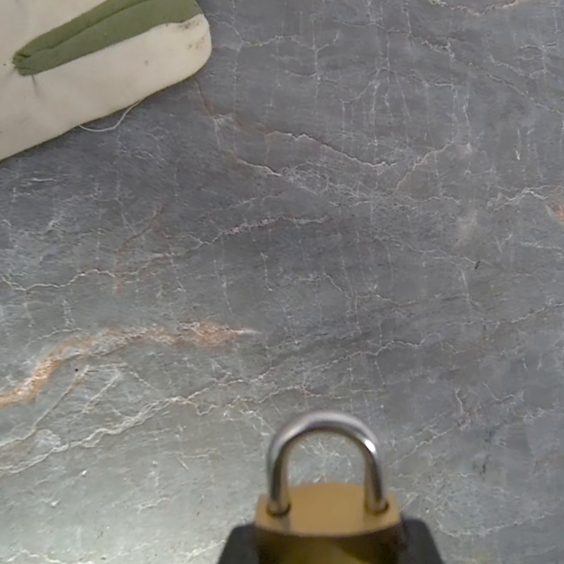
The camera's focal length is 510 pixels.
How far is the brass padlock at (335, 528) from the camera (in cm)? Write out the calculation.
Actual size ≈ 2.4 cm
Edge pixels: (256, 528), (400, 528)
Size in pixels = 400 − 256 = 144 px
Distance from the camera = focal length × actual size / size in pixels = 510 × 2.4 / 144 = 8.5 cm
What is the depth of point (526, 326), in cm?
32.2
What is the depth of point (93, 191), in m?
0.24
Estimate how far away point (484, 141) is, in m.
0.32
